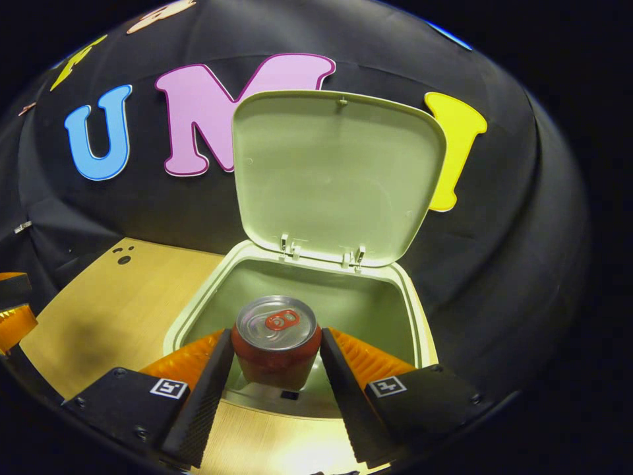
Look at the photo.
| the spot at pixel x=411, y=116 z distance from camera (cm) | 13.6 |
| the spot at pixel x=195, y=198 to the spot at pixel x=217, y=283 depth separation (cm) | 25.3 |
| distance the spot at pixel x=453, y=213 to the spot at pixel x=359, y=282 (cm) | 36.1 |
